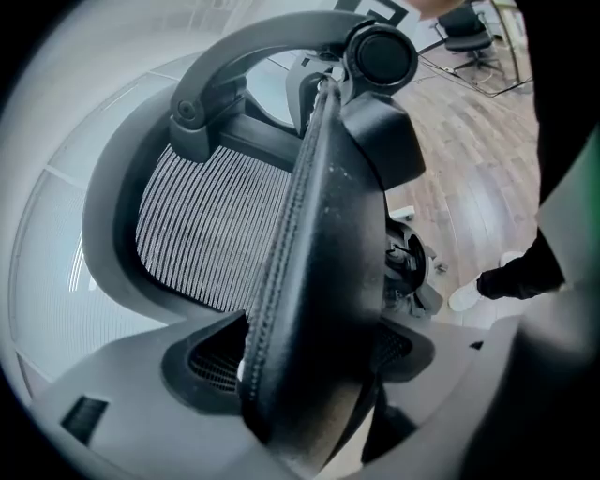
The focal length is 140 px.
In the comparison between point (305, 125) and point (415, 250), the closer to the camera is point (305, 125).
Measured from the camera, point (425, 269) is 255 millimetres away.
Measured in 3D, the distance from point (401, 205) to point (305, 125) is 1058 millimetres.
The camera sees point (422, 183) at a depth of 816 millimetres.
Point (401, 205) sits 910 millimetres from the camera.
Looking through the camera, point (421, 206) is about 802 millimetres away.
